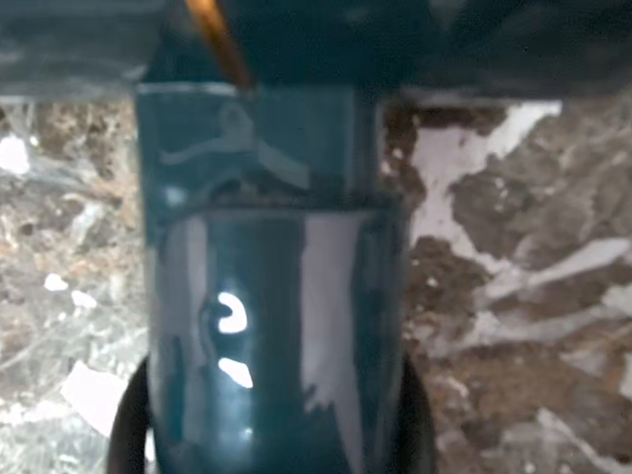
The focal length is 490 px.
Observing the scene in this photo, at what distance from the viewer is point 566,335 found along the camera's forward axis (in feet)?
0.298

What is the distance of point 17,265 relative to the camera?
10.2 centimetres

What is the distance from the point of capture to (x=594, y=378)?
0.299 feet

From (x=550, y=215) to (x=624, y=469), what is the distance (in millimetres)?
47

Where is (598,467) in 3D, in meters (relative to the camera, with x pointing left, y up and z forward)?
(-0.053, -0.041, 0.092)

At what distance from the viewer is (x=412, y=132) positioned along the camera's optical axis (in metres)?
0.090

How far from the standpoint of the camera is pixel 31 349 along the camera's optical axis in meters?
0.104

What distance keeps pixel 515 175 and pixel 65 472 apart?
111 mm

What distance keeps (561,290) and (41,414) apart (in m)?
0.110

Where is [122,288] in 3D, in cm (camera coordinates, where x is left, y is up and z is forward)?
(4.0, -1.0, 10.0)

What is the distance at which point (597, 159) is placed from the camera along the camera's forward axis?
8.8cm

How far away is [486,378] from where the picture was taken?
0.093 m

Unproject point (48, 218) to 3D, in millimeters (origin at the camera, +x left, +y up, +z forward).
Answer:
(56, 4, 100)

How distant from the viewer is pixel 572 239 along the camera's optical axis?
8.9 centimetres

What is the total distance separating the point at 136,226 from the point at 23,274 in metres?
0.028

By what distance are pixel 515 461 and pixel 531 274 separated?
0.034 meters

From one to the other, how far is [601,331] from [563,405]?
0.57 inches

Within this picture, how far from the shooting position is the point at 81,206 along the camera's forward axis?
99 mm
